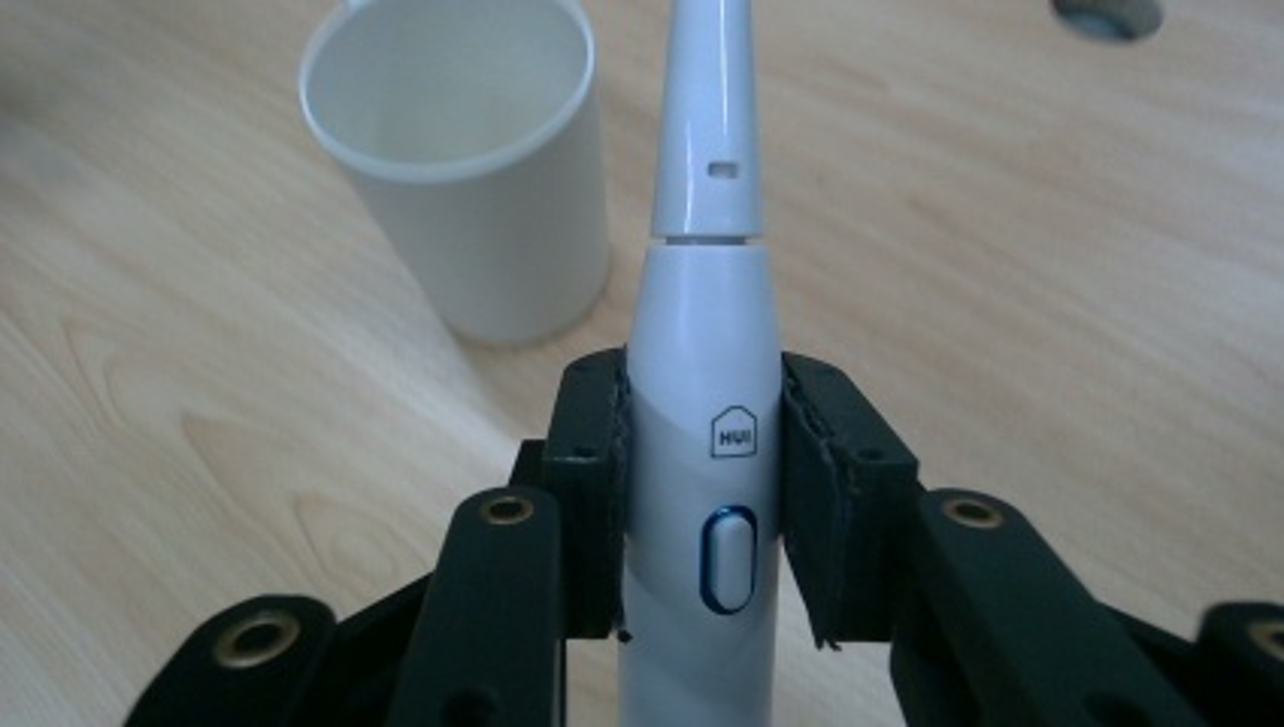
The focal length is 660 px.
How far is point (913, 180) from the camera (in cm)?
26.7
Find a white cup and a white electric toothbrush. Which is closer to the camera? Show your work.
White cup: at (446, 98), depth ≈ 20.6 cm
White electric toothbrush: at (701, 543), depth ≈ 8.6 cm
Comparison: 8.6 < 20.6
Closer to the camera: white electric toothbrush
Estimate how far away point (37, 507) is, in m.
0.220
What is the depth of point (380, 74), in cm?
18.9
